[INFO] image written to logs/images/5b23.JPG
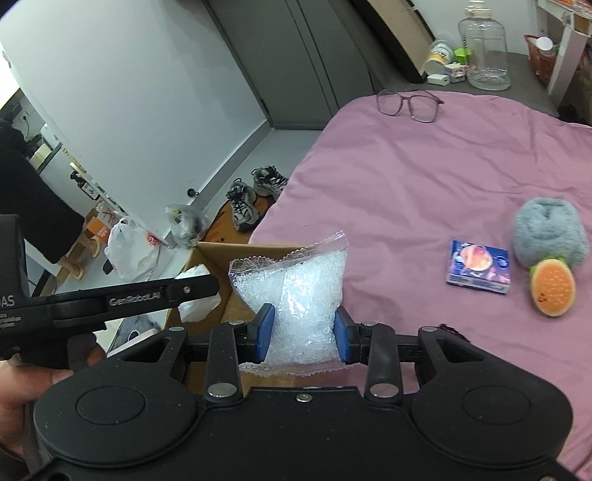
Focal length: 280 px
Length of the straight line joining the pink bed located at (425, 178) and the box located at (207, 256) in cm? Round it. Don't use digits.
Thirty-one centimetres.
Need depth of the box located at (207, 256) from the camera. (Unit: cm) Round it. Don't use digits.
Thirty-one centimetres.
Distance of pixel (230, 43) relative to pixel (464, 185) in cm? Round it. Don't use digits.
One hundred forty-one centimetres.
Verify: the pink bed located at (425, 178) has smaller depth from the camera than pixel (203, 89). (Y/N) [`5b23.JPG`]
Y.
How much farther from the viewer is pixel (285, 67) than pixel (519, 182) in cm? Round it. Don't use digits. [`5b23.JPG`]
Eighty-seven centimetres.
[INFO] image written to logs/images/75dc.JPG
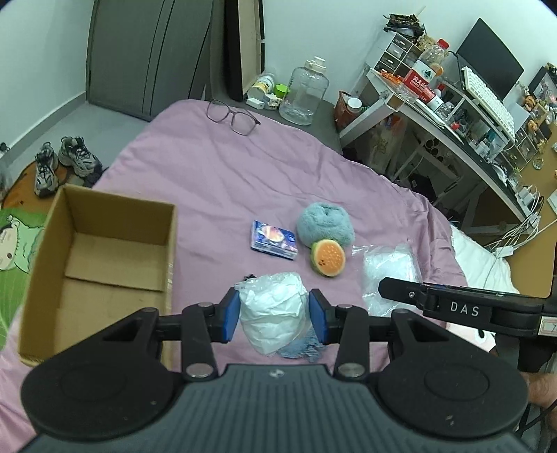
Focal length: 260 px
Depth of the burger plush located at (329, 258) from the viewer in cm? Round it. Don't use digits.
Thirty-nine centimetres.
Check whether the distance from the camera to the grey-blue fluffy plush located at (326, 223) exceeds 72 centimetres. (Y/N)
N.
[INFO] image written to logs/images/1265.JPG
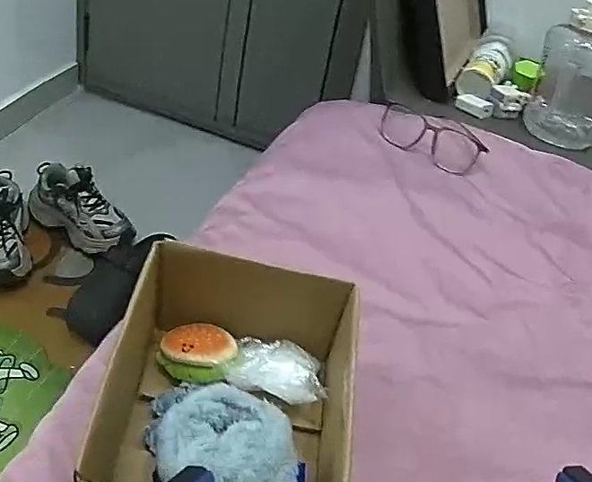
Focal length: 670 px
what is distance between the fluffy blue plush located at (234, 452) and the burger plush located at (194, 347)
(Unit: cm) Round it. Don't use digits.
Twelve centimetres.
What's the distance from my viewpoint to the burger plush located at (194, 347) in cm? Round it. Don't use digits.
Forty-eight centimetres.
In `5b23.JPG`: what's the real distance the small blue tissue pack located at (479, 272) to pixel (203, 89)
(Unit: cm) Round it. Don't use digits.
One hundred thirty-nine centimetres.
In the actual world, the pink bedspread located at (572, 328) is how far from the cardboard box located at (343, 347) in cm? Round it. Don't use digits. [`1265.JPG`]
Twenty-seven centimetres.
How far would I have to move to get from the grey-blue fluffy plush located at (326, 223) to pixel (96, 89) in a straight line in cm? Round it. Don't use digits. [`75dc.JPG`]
One hundred fifty-four centimetres.
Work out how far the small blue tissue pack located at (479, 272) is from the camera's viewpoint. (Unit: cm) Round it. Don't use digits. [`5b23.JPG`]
Twenty-four centimetres.
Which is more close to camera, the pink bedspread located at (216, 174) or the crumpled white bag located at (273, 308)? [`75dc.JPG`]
The crumpled white bag.
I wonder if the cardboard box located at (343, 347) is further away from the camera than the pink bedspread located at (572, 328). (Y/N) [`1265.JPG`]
N.
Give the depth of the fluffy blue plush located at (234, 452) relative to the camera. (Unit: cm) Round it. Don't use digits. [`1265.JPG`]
Thirty-seven centimetres.
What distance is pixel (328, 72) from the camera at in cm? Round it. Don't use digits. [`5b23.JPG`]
One hundred seven centimetres.
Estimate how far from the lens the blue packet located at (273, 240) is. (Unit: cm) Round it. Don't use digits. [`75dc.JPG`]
Forty centimetres.
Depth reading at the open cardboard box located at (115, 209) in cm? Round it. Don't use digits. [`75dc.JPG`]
Twenty-seven centimetres.
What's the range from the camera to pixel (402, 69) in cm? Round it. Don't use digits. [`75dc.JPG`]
Seventy-three centimetres.
